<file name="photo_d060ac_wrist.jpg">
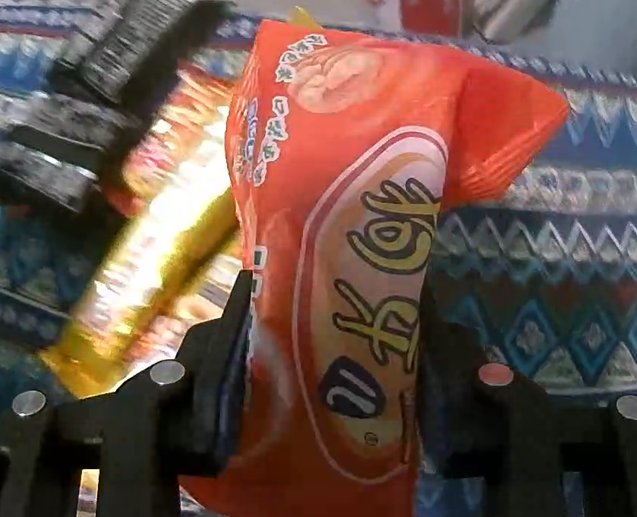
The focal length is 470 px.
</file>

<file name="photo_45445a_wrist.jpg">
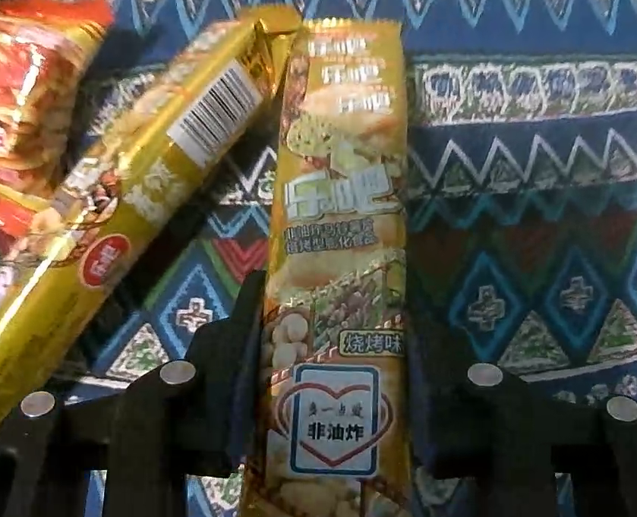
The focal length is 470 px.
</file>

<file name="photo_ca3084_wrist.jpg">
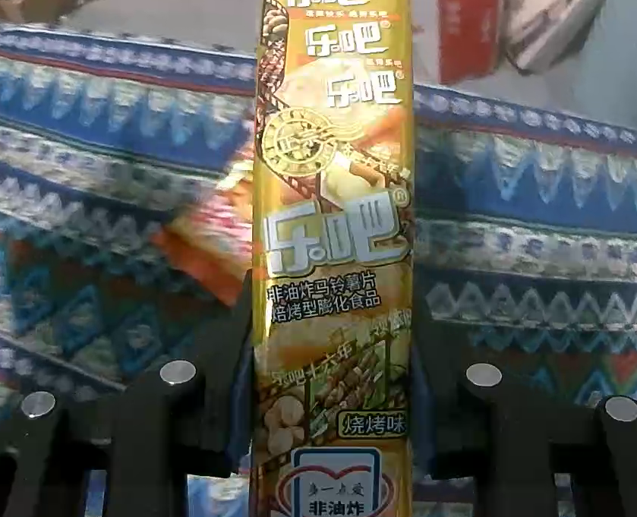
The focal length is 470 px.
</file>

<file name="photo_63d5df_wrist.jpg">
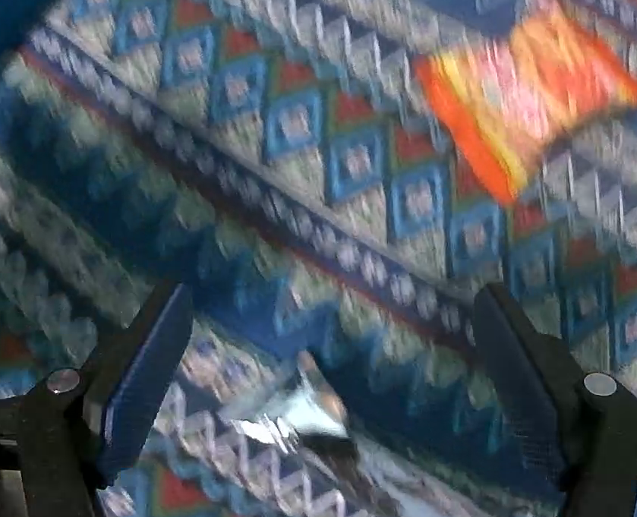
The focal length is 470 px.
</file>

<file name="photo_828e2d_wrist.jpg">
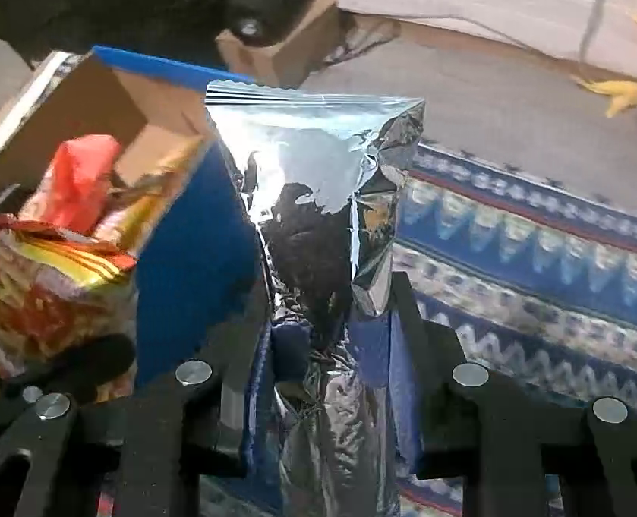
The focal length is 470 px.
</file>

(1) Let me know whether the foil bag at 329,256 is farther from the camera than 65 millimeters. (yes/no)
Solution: yes
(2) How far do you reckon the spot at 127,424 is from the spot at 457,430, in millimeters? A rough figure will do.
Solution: approximately 53 millimeters
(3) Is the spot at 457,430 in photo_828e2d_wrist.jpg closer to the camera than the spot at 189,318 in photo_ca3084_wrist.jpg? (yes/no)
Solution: yes
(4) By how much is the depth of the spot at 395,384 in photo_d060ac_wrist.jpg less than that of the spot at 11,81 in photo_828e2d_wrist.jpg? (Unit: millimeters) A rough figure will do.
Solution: 1325 millimeters
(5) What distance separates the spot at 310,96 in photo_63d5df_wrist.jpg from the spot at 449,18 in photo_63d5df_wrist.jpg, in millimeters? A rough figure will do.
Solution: approximately 95 millimeters
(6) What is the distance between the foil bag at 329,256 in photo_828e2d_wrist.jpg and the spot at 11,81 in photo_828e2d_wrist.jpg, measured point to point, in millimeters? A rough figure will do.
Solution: approximately 1880 millimeters
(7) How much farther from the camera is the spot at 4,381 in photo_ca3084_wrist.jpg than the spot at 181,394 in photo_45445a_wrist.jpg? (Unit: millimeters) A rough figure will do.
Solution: 146 millimeters
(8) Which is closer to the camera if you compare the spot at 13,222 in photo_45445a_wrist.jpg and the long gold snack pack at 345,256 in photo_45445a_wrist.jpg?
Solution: the long gold snack pack at 345,256 in photo_45445a_wrist.jpg
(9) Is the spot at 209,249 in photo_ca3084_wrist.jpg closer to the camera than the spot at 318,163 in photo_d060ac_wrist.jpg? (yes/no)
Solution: no
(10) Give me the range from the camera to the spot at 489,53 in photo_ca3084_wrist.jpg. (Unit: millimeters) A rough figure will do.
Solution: approximately 659 millimeters
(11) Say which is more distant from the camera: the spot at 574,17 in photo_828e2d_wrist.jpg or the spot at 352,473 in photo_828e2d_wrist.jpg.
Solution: the spot at 574,17 in photo_828e2d_wrist.jpg
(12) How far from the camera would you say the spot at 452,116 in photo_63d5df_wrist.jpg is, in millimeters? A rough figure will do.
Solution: approximately 230 millimeters
